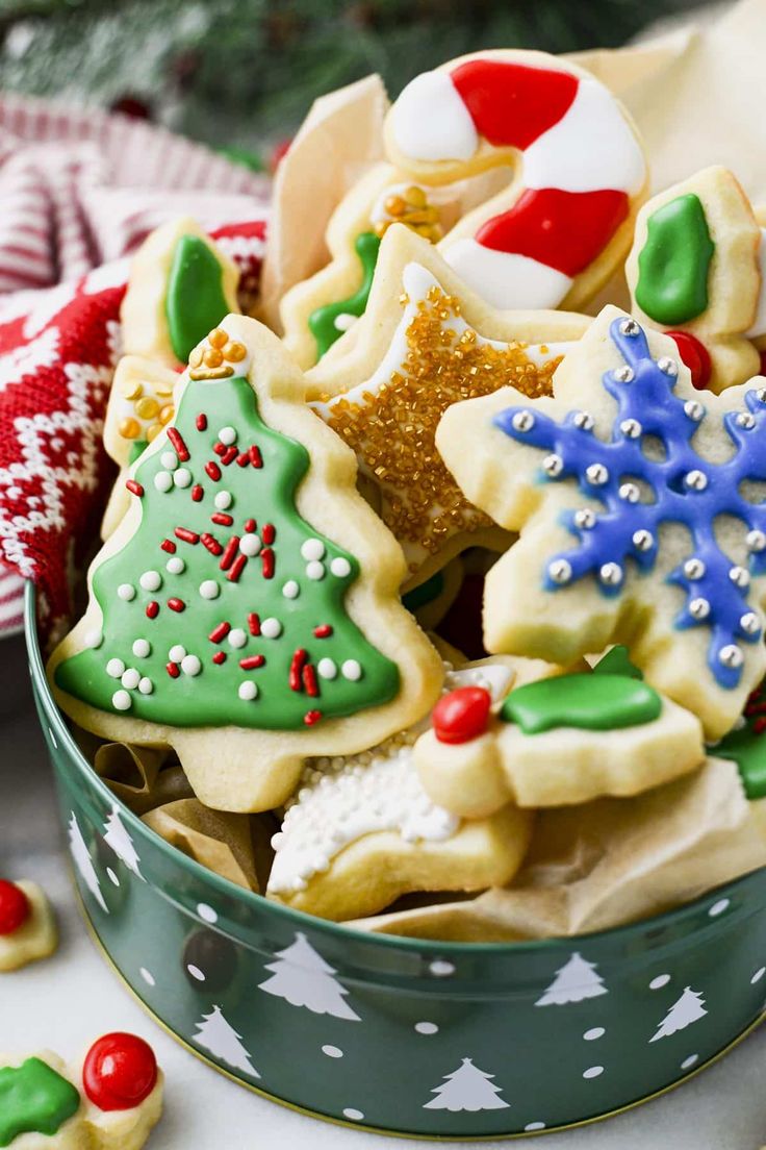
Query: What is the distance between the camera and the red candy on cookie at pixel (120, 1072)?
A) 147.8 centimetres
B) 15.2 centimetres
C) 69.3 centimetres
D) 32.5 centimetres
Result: D) 32.5 centimetres
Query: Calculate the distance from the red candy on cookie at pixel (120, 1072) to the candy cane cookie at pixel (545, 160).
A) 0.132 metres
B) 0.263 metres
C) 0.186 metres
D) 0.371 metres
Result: C) 0.186 metres
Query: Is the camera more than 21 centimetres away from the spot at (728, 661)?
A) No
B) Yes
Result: B) Yes
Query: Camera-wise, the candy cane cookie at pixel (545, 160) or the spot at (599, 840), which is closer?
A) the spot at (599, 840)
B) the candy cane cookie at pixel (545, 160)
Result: A) the spot at (599, 840)
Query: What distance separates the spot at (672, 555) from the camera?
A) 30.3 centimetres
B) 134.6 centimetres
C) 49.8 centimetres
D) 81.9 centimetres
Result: A) 30.3 centimetres
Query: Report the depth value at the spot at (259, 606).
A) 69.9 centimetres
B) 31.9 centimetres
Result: B) 31.9 centimetres
